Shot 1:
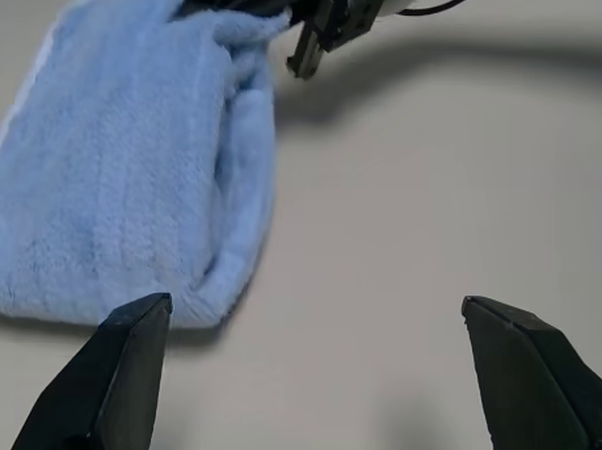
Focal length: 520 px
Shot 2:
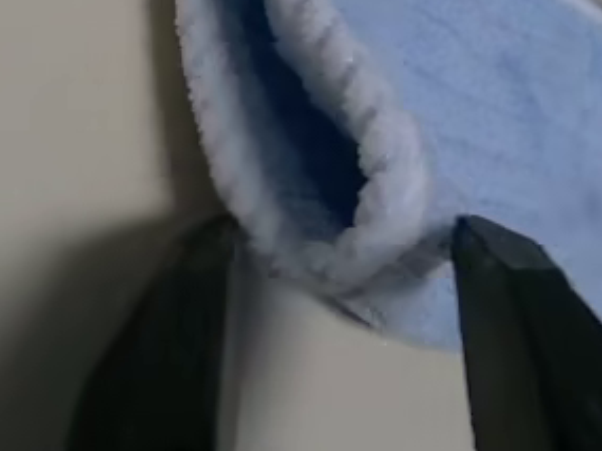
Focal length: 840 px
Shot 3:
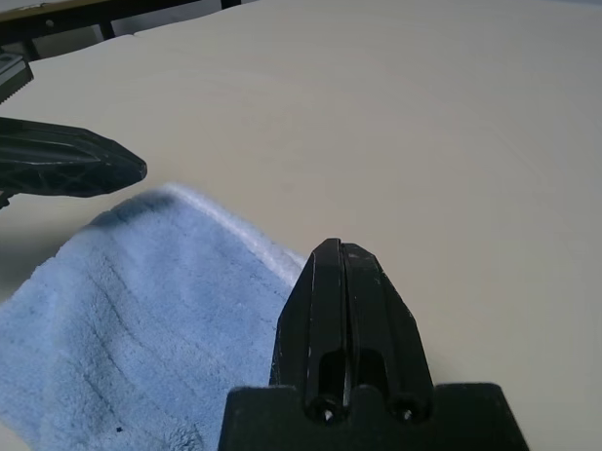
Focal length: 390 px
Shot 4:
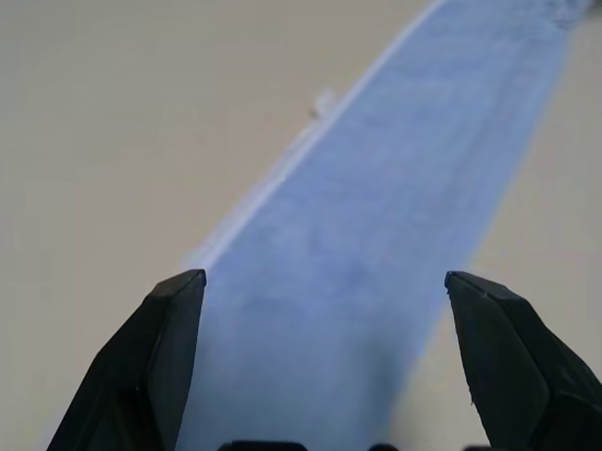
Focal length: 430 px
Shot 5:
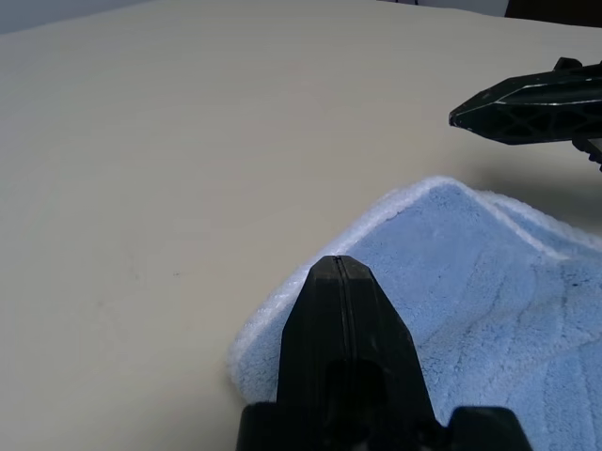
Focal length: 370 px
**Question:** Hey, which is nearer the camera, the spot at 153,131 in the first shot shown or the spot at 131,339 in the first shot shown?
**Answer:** the spot at 131,339 in the first shot shown

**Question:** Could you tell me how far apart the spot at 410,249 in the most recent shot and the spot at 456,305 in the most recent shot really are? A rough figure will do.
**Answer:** 0.03 metres

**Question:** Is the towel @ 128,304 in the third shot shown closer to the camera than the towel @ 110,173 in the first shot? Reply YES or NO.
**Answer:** YES

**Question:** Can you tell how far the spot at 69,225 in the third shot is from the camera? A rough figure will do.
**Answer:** 0.24 metres

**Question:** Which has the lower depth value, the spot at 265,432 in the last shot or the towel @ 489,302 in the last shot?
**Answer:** the spot at 265,432 in the last shot

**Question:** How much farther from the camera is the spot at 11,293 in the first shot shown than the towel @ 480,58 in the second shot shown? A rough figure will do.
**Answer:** 0.03 metres

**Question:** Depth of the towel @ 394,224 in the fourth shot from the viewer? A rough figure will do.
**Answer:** 0.19 metres

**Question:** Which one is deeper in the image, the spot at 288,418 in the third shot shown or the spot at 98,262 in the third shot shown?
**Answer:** the spot at 98,262 in the third shot shown

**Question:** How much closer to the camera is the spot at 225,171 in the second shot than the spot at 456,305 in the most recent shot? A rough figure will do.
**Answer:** 0.05 metres

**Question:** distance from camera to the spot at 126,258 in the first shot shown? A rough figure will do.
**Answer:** 0.19 metres

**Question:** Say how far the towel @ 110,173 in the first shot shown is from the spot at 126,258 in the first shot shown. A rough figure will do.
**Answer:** 0.04 metres

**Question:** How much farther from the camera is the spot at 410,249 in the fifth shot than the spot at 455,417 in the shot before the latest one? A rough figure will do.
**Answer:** 0.03 metres

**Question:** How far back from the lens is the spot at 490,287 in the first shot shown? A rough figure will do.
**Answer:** 0.21 metres

